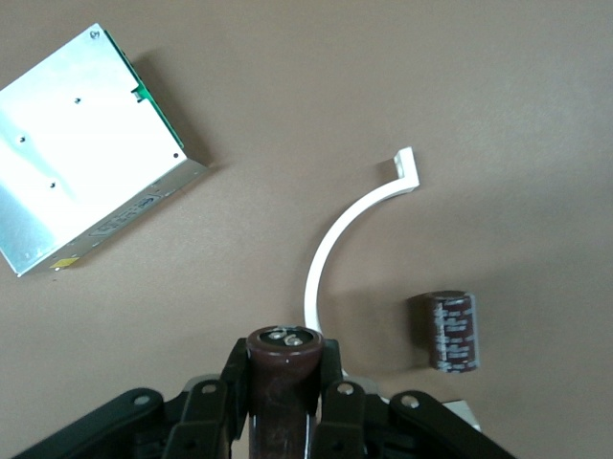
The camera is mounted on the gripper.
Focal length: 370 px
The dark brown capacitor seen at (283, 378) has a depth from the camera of 5.2 inches.
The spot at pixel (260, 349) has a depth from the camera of 5.3 inches.
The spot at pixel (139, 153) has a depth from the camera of 8.7 inches.
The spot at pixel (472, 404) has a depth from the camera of 10.0 inches.
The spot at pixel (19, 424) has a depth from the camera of 10.6 inches.
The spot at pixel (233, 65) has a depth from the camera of 10.1 inches.
